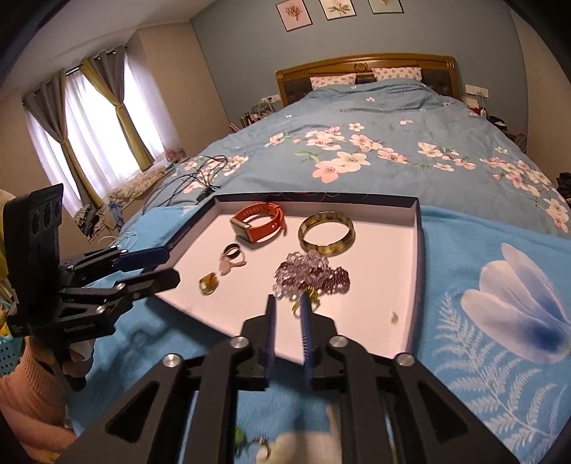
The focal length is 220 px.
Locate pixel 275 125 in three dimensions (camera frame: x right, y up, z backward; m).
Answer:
(-0.062, 0.661, -1.059)

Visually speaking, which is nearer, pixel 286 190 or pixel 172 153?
pixel 286 190

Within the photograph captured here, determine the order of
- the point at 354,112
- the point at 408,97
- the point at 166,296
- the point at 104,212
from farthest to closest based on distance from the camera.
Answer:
the point at 104,212
the point at 408,97
the point at 354,112
the point at 166,296

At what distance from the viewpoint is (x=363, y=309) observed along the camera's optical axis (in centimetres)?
16.4

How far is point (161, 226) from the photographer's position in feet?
1.275

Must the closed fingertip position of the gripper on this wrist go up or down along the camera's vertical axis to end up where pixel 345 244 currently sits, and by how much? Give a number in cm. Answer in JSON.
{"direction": "up", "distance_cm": 3.9}

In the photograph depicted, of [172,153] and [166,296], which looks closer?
[166,296]

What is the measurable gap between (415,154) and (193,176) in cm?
87.4

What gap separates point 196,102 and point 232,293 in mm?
2789

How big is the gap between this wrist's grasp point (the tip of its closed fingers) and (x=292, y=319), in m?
0.054

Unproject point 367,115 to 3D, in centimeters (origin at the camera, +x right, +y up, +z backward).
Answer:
(38.4, 62.9, -85.8)

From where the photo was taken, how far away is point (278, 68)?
1.782 meters

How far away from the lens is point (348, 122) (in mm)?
763

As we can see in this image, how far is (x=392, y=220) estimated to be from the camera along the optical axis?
0.222m

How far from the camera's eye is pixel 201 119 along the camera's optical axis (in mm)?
2212

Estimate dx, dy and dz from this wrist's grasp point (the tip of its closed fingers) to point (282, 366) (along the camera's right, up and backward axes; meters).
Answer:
(-0.004, -0.053, -0.019)

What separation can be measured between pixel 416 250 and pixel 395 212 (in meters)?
0.054

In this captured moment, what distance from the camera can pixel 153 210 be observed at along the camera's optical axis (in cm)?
48.8

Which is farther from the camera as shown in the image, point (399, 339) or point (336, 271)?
point (336, 271)

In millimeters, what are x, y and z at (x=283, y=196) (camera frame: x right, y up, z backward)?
(-4, 66, -281)

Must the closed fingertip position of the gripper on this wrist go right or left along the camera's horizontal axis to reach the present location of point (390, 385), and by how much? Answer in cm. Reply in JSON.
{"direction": "right", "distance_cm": 3.6}

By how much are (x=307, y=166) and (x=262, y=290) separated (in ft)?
1.238

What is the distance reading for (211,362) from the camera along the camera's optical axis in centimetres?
6.4

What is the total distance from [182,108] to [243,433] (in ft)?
9.165

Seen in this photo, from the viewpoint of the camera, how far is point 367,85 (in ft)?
4.378

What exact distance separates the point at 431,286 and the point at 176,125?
2.673 metres

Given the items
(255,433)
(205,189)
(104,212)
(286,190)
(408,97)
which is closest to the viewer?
(255,433)
